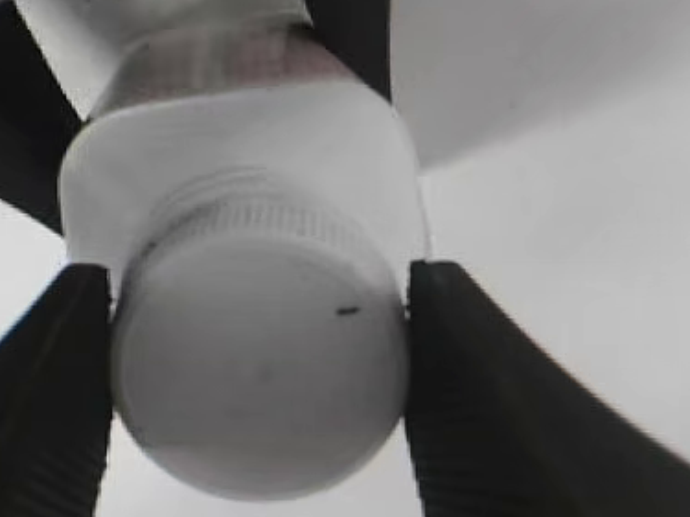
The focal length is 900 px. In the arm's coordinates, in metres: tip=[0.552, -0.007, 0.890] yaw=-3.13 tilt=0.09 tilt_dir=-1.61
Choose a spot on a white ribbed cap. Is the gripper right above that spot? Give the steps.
White ribbed cap: pixel (258, 368)
Spot straight below the gripper: (262, 332)
Gap right in the picture ≈ -0.001 m
Gap up in the picture ≈ 0.002 m
Picture right, in the arm's axes = (cos(yaw), sin(yaw)) = (cos(-3.13), sin(-3.13)) = (-1.000, -0.012)
Picture up, in the arm's axes = (-sin(yaw), cos(yaw)) = (0.012, -1.000)
Move = gap right × picture right + gap up × picture up = -0.001 × (-1.000, -0.012) + 0.002 × (0.012, -1.000) = (0.001, -0.002) m
New position = tip + move = (0.552, -0.007) + (0.001, -0.002) = (0.553, -0.009) m
Length of the move = √(0.001² + (-0.002)²) = 0.002 m
Lined up (within 0.02 m)? 0.002 < 0.02, so yes
